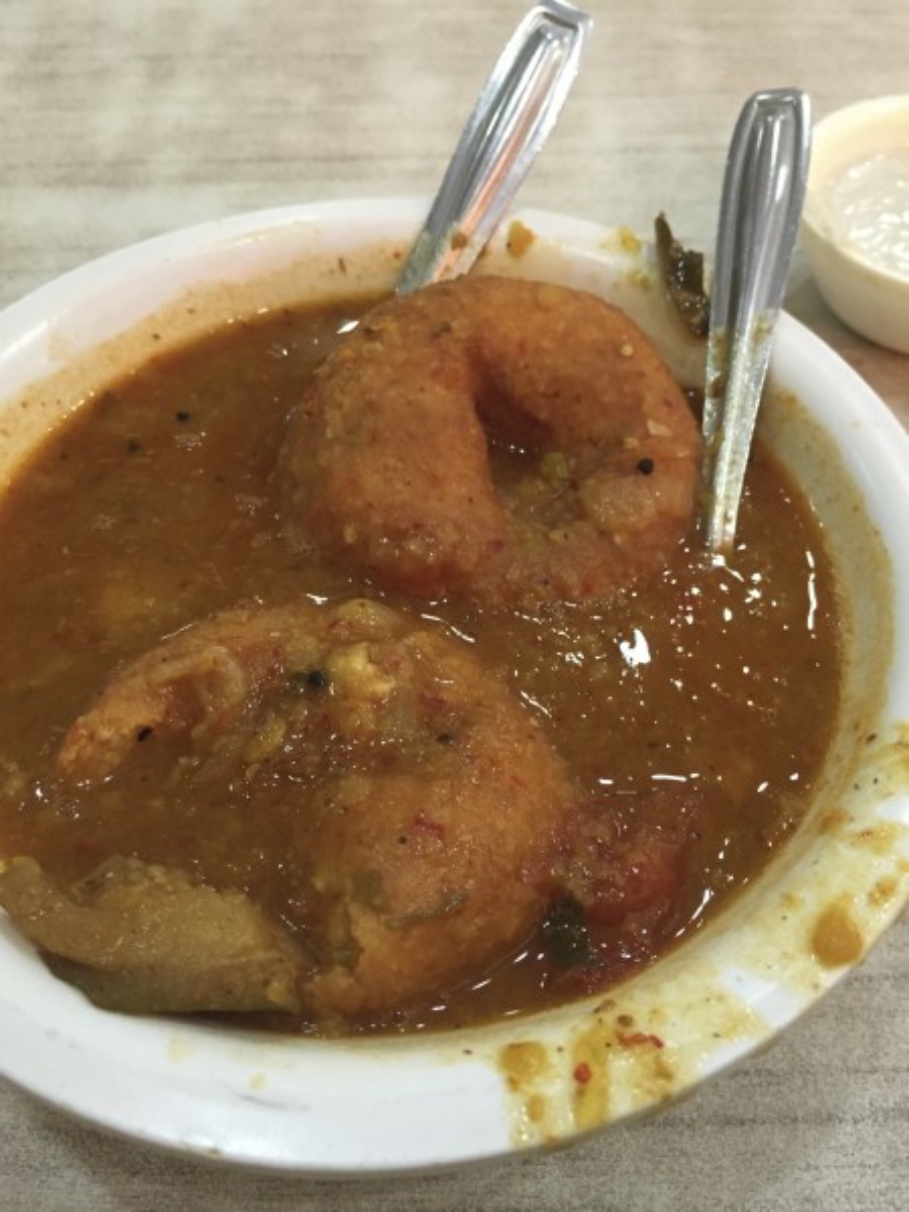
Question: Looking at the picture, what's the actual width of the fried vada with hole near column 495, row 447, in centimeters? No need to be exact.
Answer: The fried vada with hole near column 495, row 447: about 7 centimeters.

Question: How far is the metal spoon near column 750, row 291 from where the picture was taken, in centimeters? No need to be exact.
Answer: I'd estimate 32 centimeters.

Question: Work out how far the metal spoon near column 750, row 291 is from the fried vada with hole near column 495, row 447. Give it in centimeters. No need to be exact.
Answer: It comes to 6 centimeters.

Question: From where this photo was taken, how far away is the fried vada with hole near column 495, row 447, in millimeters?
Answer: The depth is 318 millimeters.

